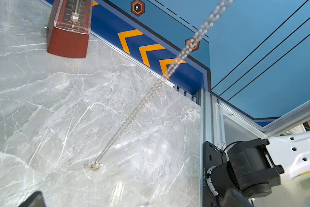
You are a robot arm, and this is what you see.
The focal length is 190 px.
Q: In the wrist-mounted camera's picture, how far above or below the tool's aim does the dark red metronome seen at (71, 17) appear?
[A] up by 0.044 meters
[B] down by 0.044 meters
A: A
Q: which way to nudge the arm for the dark red metronome seen at (71, 17), left or right
[A] left
[B] right
A: A
Q: If the end effector travels 0.2 meters straight along where it's pointed, does it stop short of the dark red metronome seen at (71, 17)?
[A] Yes
[B] No
A: A
